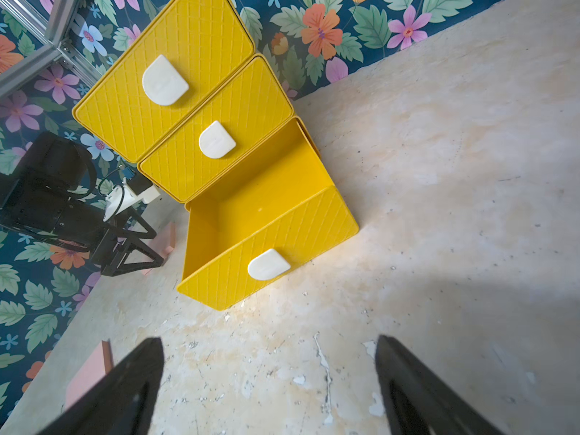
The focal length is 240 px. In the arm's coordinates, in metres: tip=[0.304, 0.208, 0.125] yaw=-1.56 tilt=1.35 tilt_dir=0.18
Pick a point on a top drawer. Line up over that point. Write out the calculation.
Top drawer: at (197, 33)
Spot straight below the gripper: (367, 411)
Gap right in the image ≈ -0.015 m
Gap up in the image ≈ 0.234 m
Image right, in the arm's axes = (cos(yaw), sin(yaw)) = (cos(-1.56), sin(-1.56)) = (0.011, -1.000)
Image up, in the arm's axes = (-sin(yaw), cos(yaw)) = (1.000, 0.011)
Move = gap right * image right + gap up * image up = -0.015 * (0.011, -1.000) + 0.234 * (1.000, 0.011) = (0.234, 0.018) m
New position = tip + move = (0.304, 0.208) + (0.234, 0.018) = (0.538, 0.226) m
Distance to move = sqrt(0.234^2 + 0.018^2) = 0.235 m
Lined up already (within 0.02 m)? 0.235 >= 0.02, so no
